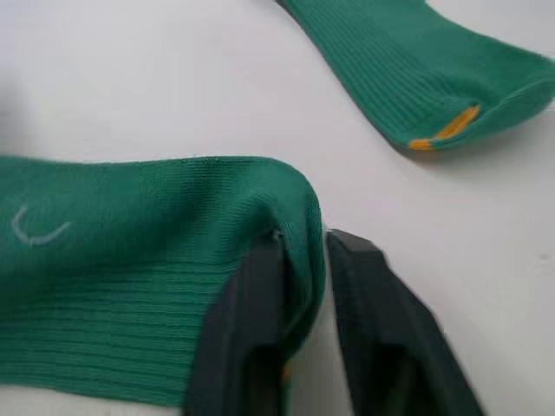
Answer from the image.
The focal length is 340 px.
How far from the camera would you say the point at (223, 311) is (centimetres)?
Answer:
around 6.7cm
Report the depth value at the point at (450, 191). Report lengths in centimetres.
Answer:
around 12.5cm
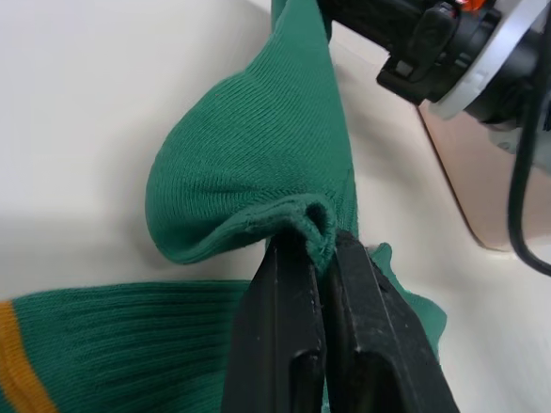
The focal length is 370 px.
How far from the camera would you say the point at (370, 129) is (centimetres)?
Answer:
around 26.3cm
Report the depth value at the point at (428, 373). Report lengths in centimetres.
Answer:
around 5.7cm
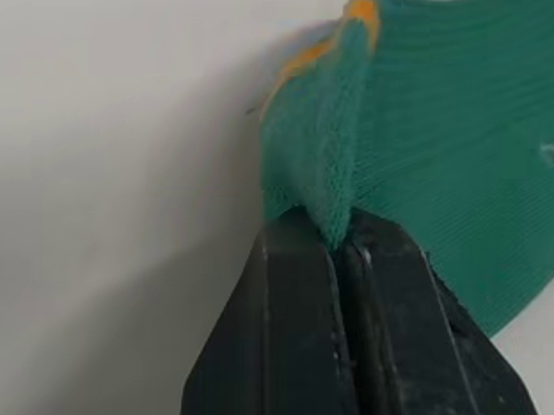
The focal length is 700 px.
How far from the camera would you say the point at (453, 353) is (centimetres)?
Answer:
around 6.6cm
Report the depth value at the point at (84, 114). Report lengths in centimetres.
Answer:
around 11.3cm
